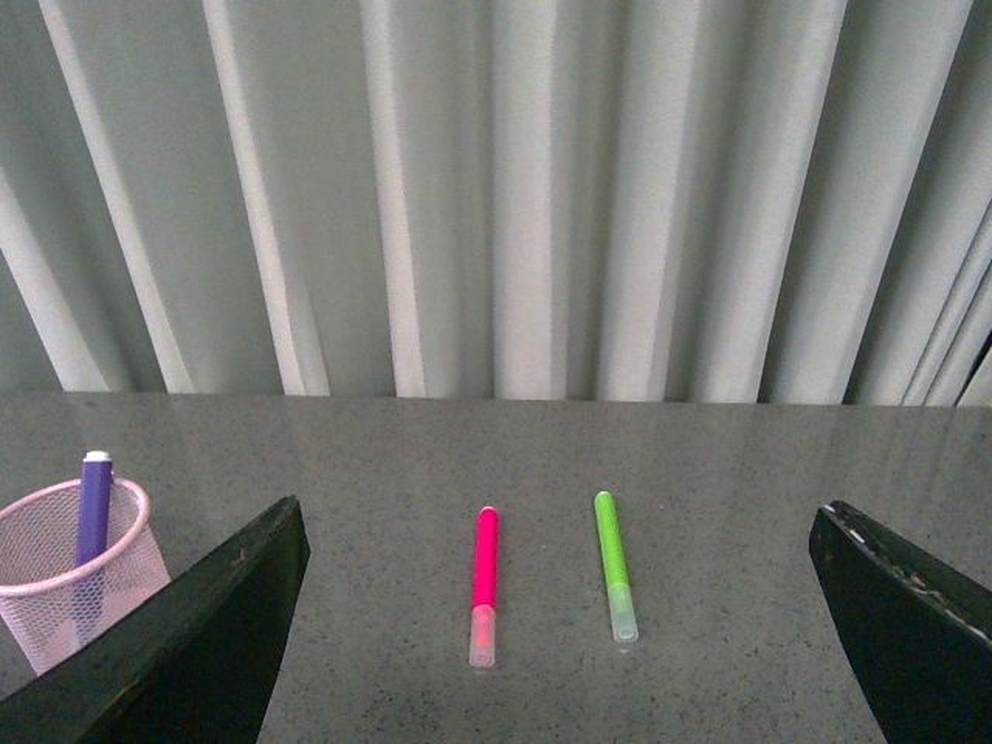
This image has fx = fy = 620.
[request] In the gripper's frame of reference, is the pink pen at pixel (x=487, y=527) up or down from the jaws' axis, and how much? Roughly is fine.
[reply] Nudge it 26 centimeters down.
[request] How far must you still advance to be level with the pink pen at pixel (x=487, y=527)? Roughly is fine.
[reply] The pink pen at pixel (x=487, y=527): 27 centimeters.
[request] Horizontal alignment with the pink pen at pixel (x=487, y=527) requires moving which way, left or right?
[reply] Confirmed: left.
